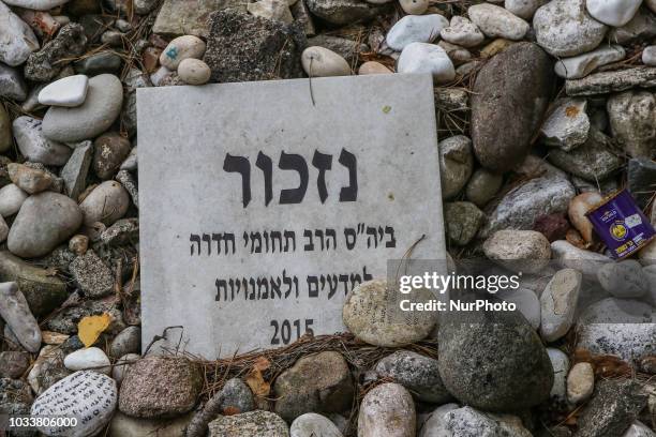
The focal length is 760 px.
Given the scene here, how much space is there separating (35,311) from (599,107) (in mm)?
2392

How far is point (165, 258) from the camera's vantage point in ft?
9.75

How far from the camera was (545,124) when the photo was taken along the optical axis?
3.09m

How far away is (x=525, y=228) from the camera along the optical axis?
3.02 meters

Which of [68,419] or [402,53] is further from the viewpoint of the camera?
[402,53]

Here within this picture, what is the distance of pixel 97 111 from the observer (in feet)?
10.4

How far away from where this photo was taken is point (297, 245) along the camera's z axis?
2963 millimetres

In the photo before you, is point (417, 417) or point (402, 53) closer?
point (417, 417)

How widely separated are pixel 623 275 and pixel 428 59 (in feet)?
3.69

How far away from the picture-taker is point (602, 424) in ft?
8.09

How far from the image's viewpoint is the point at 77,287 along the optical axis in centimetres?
304

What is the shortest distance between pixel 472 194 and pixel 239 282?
39.0 inches

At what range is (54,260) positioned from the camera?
10.0ft

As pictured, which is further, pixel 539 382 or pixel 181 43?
pixel 181 43

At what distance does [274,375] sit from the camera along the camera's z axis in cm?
279

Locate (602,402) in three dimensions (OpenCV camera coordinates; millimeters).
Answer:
(910, 608, 2531)

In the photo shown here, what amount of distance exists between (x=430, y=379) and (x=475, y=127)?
3.37ft

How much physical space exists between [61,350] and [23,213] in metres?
0.57

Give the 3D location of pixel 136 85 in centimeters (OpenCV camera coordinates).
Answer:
(-82, -57, 327)

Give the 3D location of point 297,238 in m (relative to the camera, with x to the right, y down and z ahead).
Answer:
(-0.12, 0.08, 2.97)

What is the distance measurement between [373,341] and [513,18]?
4.78 feet
